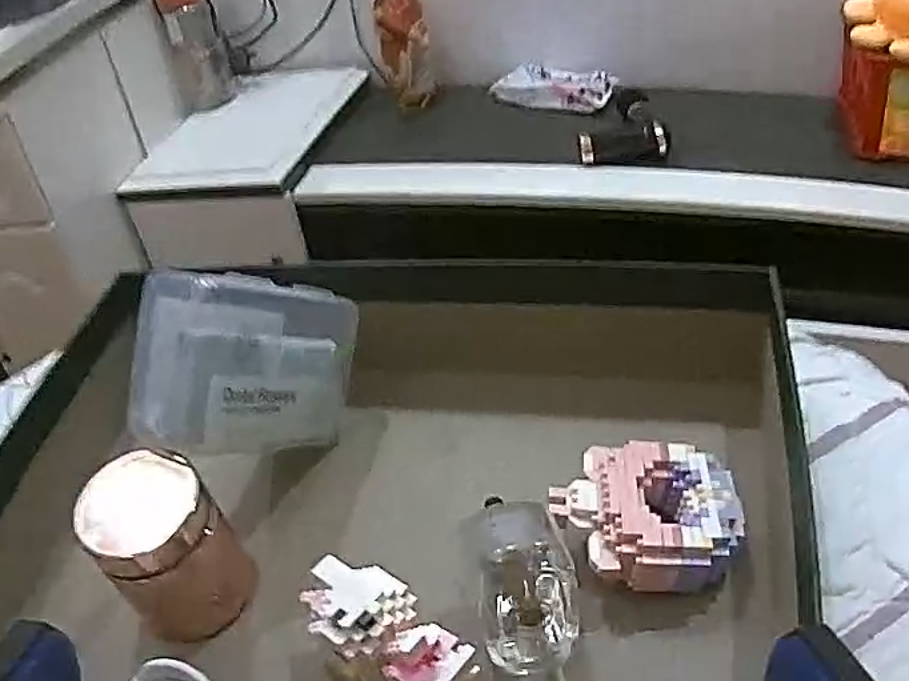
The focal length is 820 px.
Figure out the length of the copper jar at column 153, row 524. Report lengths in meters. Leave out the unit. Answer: 0.069
